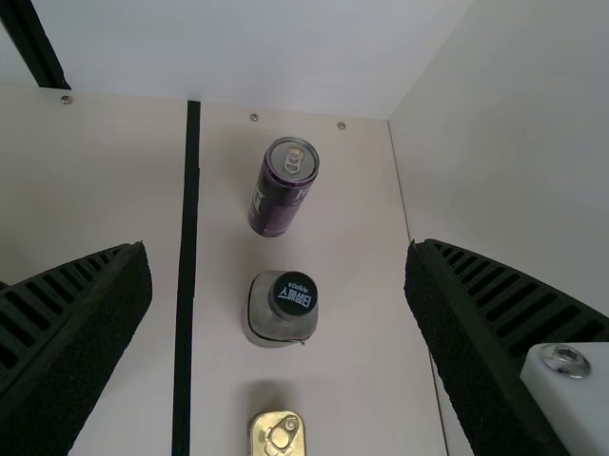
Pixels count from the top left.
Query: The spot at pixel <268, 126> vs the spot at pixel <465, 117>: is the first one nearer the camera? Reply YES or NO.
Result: NO
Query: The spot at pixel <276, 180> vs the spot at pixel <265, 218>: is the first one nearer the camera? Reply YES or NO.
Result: YES
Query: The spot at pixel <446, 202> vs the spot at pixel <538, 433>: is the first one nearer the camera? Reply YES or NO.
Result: NO
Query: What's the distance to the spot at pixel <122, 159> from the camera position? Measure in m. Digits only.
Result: 0.491
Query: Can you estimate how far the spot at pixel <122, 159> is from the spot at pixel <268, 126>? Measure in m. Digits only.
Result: 0.211
